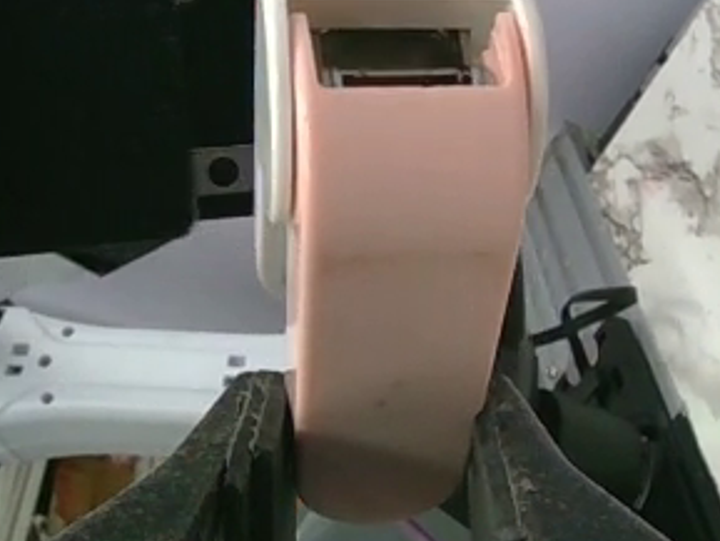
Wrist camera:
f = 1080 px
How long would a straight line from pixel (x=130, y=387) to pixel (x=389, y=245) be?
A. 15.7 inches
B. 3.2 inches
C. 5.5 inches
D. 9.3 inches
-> A
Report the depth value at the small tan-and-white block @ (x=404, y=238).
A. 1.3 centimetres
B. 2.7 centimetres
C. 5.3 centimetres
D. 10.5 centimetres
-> D
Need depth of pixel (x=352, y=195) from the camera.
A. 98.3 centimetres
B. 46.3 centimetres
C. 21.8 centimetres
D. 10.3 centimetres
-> D
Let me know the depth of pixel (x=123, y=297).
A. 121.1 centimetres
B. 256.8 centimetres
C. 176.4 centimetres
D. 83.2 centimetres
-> D
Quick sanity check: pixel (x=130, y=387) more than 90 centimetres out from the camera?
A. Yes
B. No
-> B
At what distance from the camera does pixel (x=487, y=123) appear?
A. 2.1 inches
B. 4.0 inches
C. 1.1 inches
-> B
